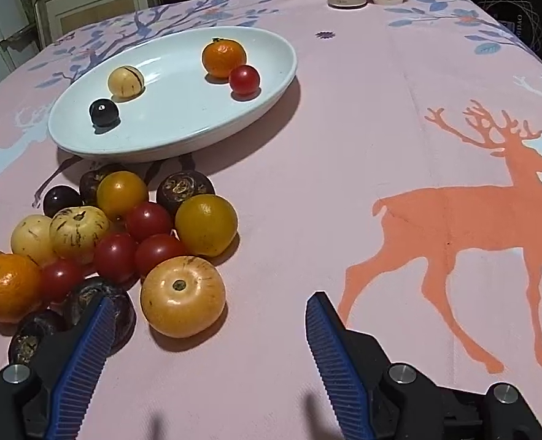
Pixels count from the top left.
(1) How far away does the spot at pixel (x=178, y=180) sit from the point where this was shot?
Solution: 25.1 cm
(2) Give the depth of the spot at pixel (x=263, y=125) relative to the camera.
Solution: 32.2 cm
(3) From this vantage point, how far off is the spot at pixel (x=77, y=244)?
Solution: 21.2 cm
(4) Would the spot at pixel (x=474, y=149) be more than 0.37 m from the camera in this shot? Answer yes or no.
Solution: No
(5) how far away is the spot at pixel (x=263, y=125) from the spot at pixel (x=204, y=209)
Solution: 13.6 cm
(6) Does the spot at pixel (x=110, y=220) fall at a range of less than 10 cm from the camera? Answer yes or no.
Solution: No
